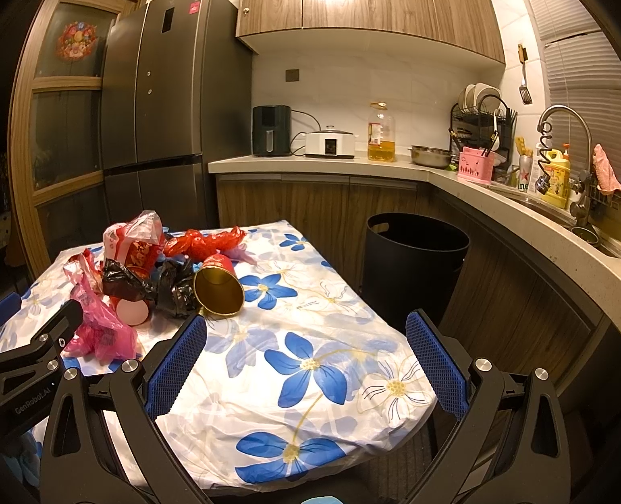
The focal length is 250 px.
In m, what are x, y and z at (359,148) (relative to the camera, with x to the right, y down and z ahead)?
(0.303, -0.638, 1.396)

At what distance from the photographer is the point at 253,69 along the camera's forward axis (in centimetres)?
124.6

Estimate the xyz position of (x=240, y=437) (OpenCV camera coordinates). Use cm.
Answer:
(-6.6, 17.9, 17.8)

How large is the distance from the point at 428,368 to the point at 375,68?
1.644 meters

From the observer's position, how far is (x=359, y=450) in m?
0.185

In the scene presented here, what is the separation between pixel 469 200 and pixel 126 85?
1.515 meters

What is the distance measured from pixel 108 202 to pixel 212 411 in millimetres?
1428

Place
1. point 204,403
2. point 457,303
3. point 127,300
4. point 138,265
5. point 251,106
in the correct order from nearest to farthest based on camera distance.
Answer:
point 204,403 < point 127,300 < point 138,265 < point 457,303 < point 251,106

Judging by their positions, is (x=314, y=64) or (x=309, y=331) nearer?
(x=309, y=331)

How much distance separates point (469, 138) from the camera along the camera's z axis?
3.677ft

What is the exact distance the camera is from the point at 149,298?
0.821 feet

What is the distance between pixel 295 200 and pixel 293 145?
0.512 meters

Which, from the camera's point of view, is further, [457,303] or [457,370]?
[457,303]

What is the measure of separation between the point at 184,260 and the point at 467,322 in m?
0.700

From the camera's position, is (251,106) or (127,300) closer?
(127,300)

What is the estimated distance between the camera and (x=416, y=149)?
3.900 feet

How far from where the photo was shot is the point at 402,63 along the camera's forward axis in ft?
3.668

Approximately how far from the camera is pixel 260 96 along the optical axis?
132.9 cm

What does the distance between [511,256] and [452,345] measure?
48.6 cm

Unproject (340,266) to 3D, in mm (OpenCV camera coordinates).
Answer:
(140, 69, 1148)

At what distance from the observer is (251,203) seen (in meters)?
1.074

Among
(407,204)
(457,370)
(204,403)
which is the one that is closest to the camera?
(457,370)

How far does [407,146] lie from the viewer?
1351 millimetres
